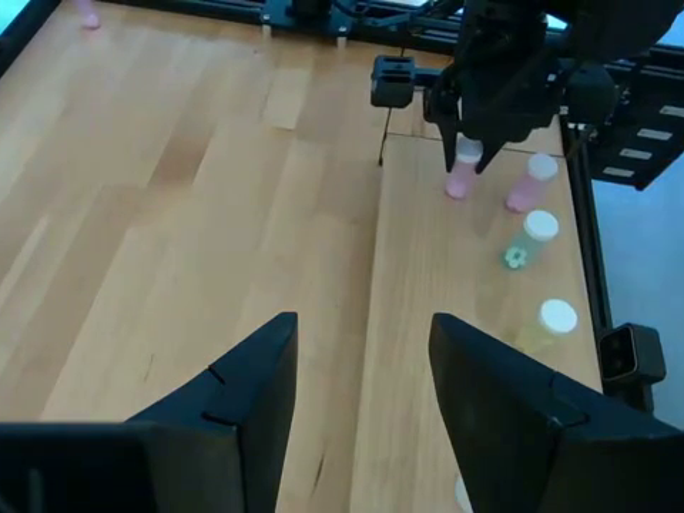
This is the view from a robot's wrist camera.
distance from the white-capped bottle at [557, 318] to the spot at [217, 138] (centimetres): 41.1
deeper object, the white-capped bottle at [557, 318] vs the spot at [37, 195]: spot at [37, 195]
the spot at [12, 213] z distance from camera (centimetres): 46.7
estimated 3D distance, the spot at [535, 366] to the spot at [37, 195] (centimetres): 54.7
